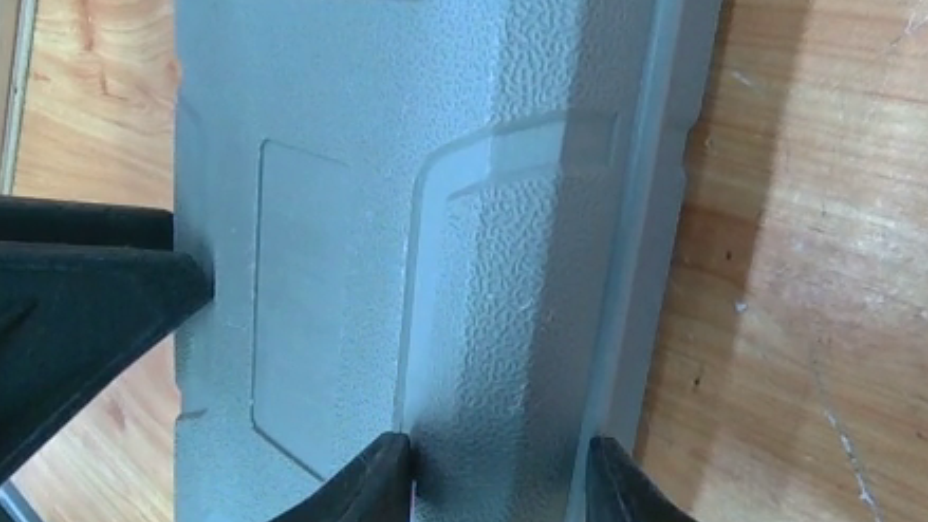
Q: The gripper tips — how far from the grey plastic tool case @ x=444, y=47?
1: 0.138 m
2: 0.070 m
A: 2
